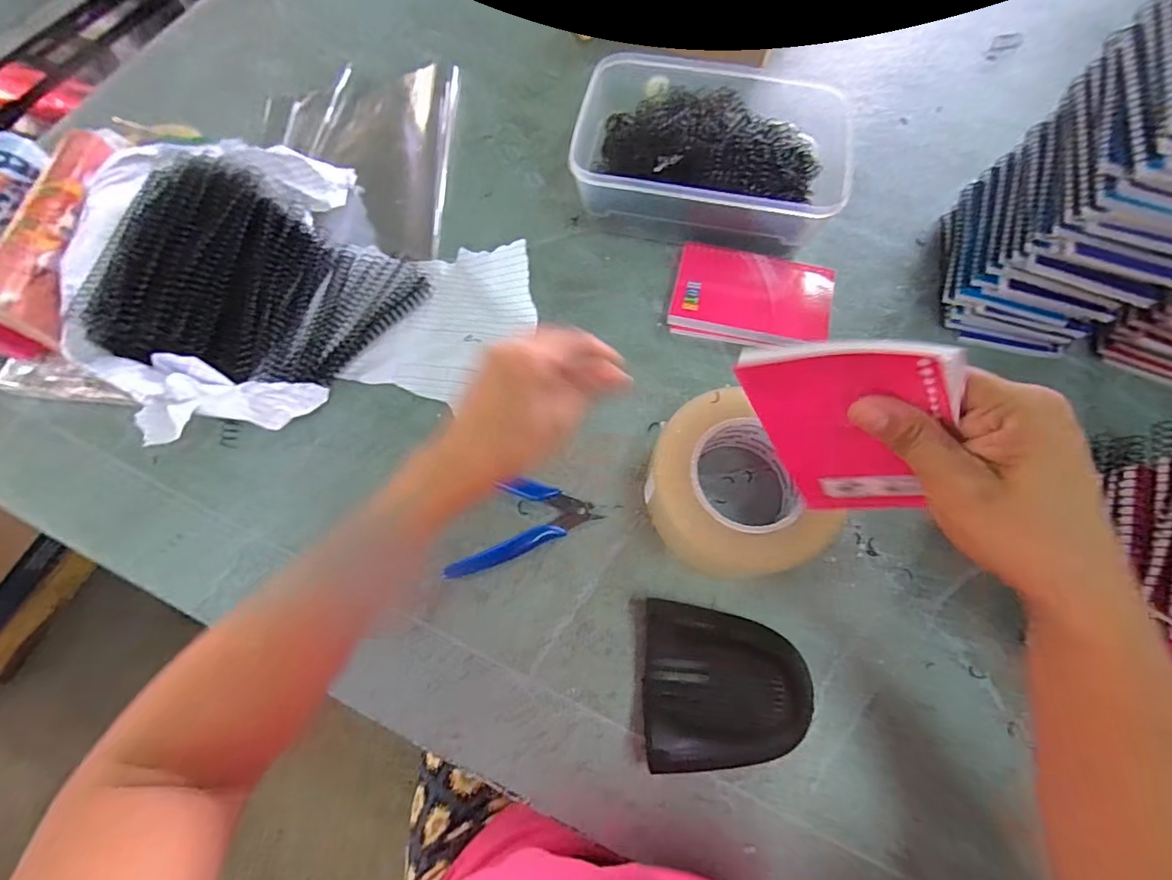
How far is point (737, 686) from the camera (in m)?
0.323
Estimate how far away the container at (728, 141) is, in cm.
49.0
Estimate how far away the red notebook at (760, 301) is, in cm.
45.4
